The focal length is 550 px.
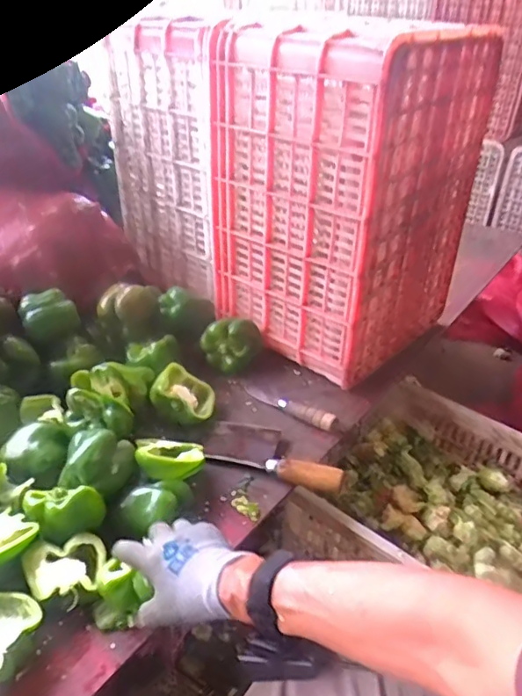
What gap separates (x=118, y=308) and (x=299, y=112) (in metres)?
0.405

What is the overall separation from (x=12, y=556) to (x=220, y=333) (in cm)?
46.1

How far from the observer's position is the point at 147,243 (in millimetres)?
1131

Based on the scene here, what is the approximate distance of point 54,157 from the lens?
41.51 inches

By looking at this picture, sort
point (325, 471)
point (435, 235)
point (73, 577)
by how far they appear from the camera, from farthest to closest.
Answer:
point (435, 235) > point (325, 471) > point (73, 577)

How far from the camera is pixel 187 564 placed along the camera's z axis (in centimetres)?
51.2

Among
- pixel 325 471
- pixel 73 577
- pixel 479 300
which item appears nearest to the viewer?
pixel 73 577

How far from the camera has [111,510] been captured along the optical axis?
25.56 inches

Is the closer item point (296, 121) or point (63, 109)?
point (296, 121)

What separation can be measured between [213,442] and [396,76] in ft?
1.774

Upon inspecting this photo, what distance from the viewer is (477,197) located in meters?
1.678

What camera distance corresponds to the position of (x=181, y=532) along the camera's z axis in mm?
568

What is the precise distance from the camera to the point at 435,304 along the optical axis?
101.9 centimetres

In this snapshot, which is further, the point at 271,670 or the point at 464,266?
the point at 464,266

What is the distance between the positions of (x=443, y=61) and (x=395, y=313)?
37.8cm

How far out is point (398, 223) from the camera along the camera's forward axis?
0.821m

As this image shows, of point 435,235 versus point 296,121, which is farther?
point 435,235

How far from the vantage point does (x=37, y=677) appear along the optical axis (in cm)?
51.1

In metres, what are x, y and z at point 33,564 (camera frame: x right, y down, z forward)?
(-0.235, 0.224, 0.564)

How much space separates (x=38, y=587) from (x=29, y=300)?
0.466 meters

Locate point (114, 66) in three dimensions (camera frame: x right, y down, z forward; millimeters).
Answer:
(-274, -527, 1024)

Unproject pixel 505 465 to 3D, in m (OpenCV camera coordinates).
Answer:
(0.416, 0.200, 0.930)

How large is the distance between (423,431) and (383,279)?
0.328 m
